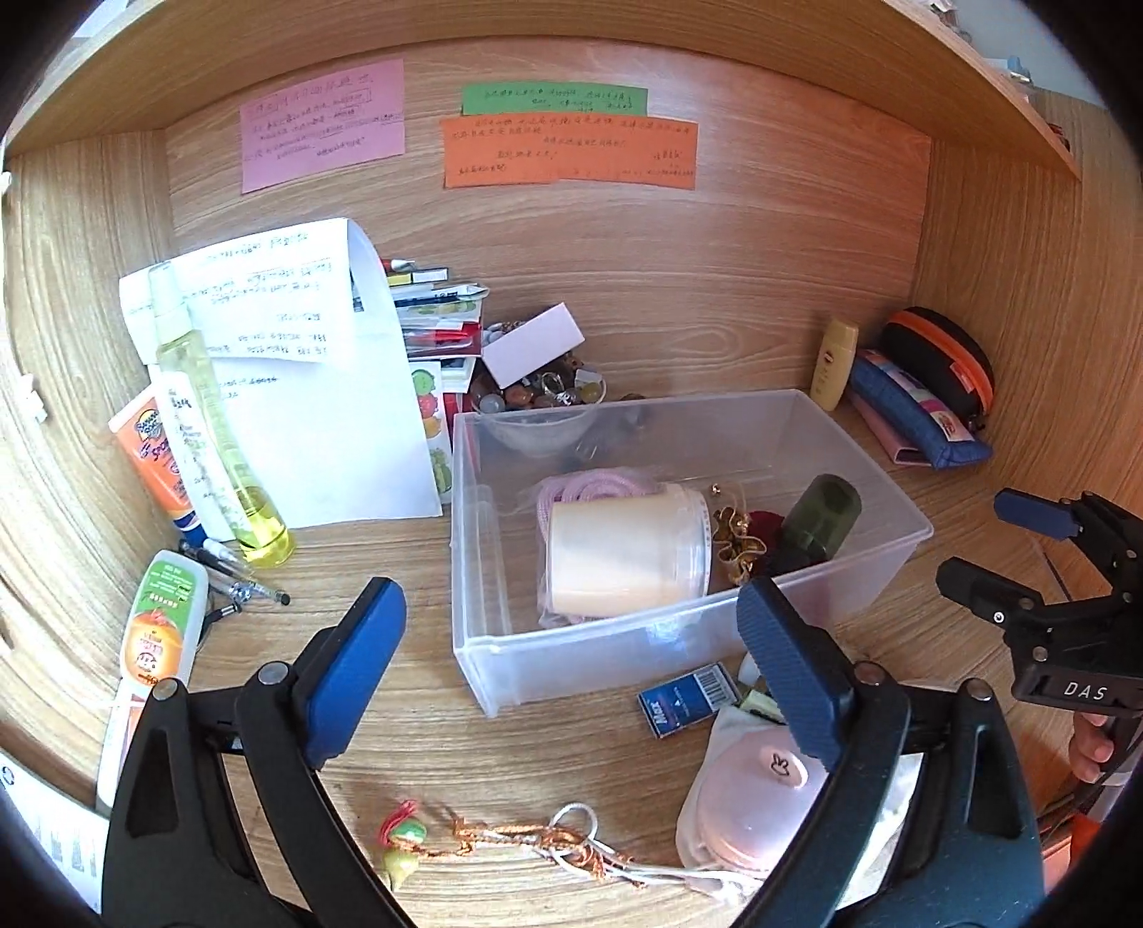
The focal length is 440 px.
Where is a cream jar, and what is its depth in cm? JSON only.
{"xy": [622, 554], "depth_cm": 17.6}
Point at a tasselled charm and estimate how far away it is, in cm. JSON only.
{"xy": [501, 836], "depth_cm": 14.0}
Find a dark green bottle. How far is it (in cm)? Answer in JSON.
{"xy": [819, 518], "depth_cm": 23.4}
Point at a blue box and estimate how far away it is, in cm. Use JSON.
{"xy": [690, 700], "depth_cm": 19.1}
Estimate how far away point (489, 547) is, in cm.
27.2
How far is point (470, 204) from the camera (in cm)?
29.9
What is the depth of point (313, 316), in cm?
16.9
